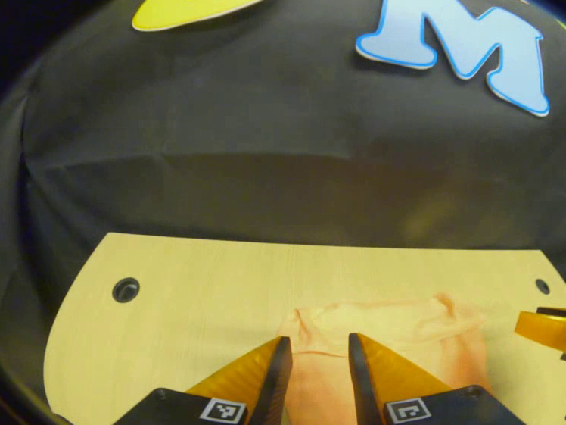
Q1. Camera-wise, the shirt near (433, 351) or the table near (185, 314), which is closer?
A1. The shirt.

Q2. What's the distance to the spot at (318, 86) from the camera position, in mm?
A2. 330 mm.

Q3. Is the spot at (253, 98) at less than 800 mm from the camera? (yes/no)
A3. Yes.

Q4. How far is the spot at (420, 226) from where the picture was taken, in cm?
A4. 44 cm.

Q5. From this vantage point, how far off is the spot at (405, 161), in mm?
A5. 373 mm.

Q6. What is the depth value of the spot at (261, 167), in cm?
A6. 41 cm.

